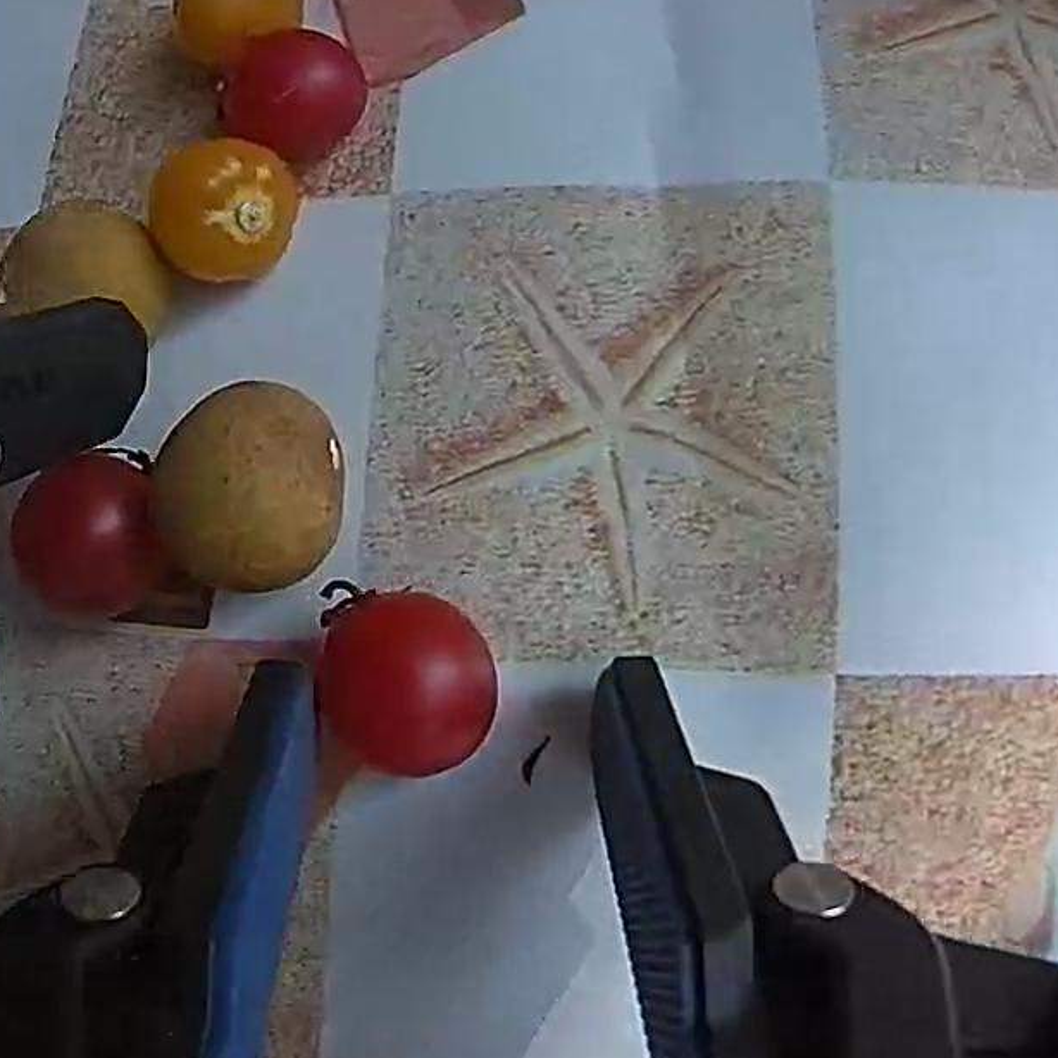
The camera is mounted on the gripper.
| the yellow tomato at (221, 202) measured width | 21mm |
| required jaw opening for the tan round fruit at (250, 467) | 24mm |
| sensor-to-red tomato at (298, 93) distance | 144mm |
